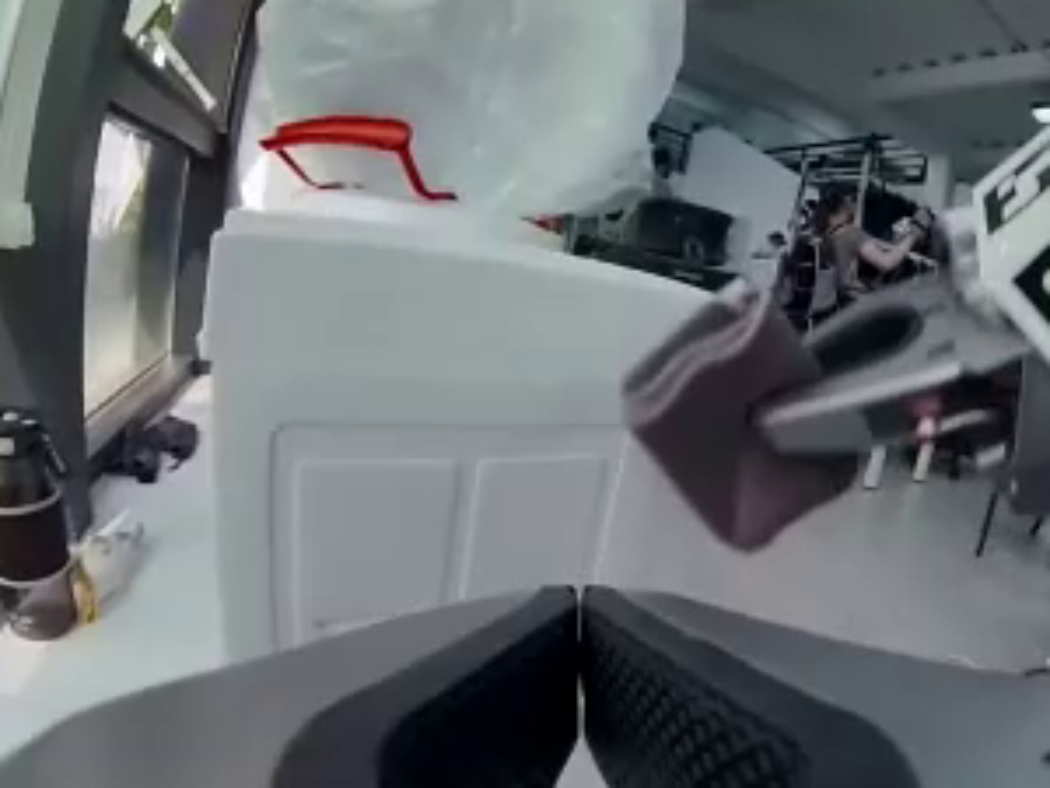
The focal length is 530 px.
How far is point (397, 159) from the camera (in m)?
0.265
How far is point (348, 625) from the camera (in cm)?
22.4
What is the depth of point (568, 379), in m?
0.254
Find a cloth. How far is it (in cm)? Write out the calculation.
Location: (712, 425)
Endpoints: (668, 478), (816, 366)
Size in pixels = sqrt((816 - 668)^2 + (478 - 366)^2) = 186 px
Real size: about 8.0 cm
Depth = focal length * real size / size in pixels = 530 * 8.0 / 186 = 22.8 cm
